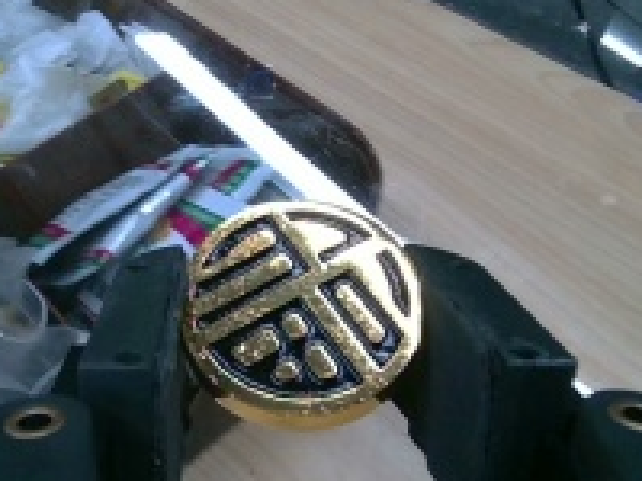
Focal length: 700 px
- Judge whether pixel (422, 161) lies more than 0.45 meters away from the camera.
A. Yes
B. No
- B.
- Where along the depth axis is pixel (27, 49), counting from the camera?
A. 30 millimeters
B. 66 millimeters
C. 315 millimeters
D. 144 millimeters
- C.
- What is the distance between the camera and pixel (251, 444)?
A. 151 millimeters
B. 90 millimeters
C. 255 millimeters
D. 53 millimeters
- C.
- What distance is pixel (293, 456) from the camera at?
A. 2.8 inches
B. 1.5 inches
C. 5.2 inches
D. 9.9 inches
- D.
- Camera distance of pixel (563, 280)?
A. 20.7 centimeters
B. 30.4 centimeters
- B.
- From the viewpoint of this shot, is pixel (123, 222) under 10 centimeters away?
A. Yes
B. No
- B.
